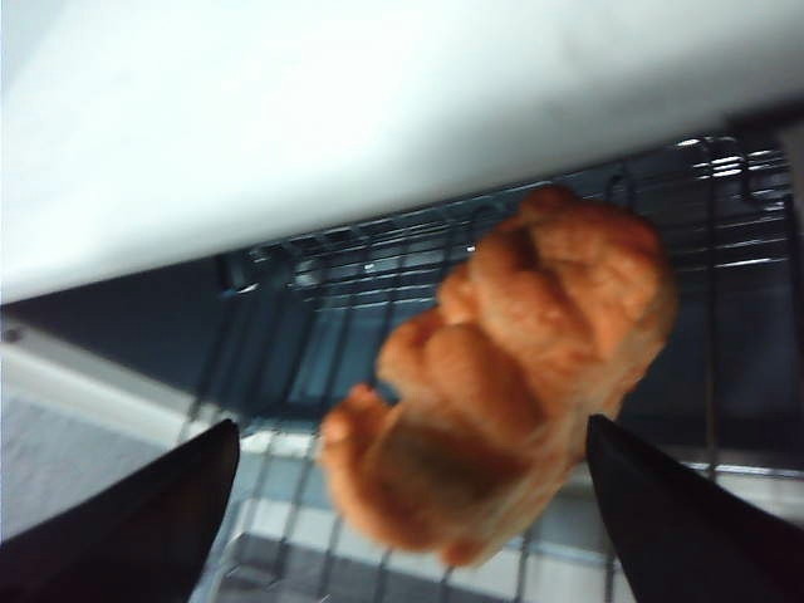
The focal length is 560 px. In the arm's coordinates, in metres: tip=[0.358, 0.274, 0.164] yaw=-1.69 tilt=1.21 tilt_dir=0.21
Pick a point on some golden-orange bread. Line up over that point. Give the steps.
Golden-orange bread: at (548, 325)
Spot straight below the gripper: (416, 435)
Gap right in the image: about 0.031 m
Gap up in the image: about 0.021 m
Image right, in the arm's axes = (cos(yaw), sin(yaw)) = (cos(-1.69), sin(-1.69)) = (-0.119, -0.993)
Image up, in the arm's axes = (-sin(yaw), cos(yaw)) = (0.993, -0.119)
Move = gap right * image right + gap up * image up = 0.031 * (-0.119, -0.993) + 0.021 * (0.993, -0.119) = (0.017, -0.033) m
Target = tip + move = (0.358, 0.274) + (0.017, -0.033) = (0.375, 0.241) m
Distance to move = sqrt(0.017^2 + (-0.033)^2) = 0.037 m
Lined up before the move (within 0.02 m)? 0.037 >= 0.02, so no
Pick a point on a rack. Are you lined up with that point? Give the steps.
Rack: at (328, 292)
Spot straight below the gripper: (416, 435)
Gap right in the image: about -0.120 m
Gap up in the image: about 0.157 m
Image right, in the arm's axes = (cos(yaw), sin(yaw)) = (cos(-1.69), sin(-1.69)) = (-0.119, -0.993)
Image up, in the arm's axes = (-sin(yaw), cos(yaw)) = (0.993, -0.119)
Move = gap right * image right + gap up * image up = -0.120 * (-0.119, -0.993) + 0.157 * (0.993, -0.119) = (0.170, 0.100) m
Target = tip + move = (0.358, 0.274) + (0.170, 0.100) = (0.528, 0.374) m
Distance to move = sqrt(0.170^2 + 0.100^2) = 0.197 m
Lined up (within 0.02 m)? 0.197 >= 0.02, so no
